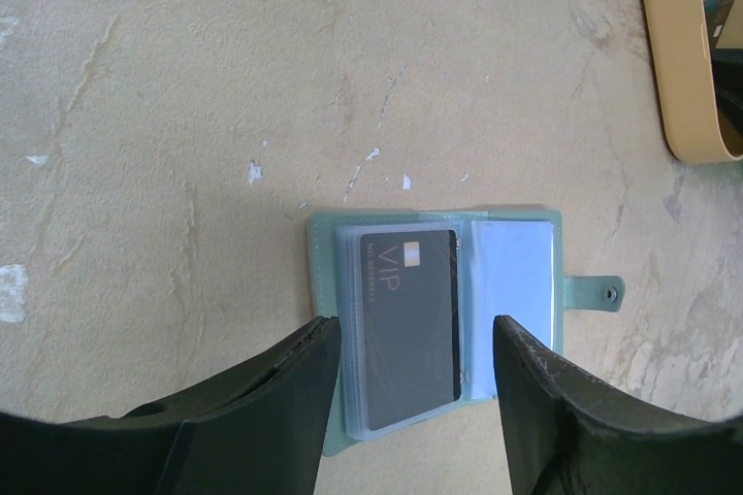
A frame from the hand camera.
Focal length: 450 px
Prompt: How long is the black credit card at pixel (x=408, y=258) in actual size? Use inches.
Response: 3.3 in

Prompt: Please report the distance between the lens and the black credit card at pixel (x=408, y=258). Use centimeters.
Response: 20.1 cm

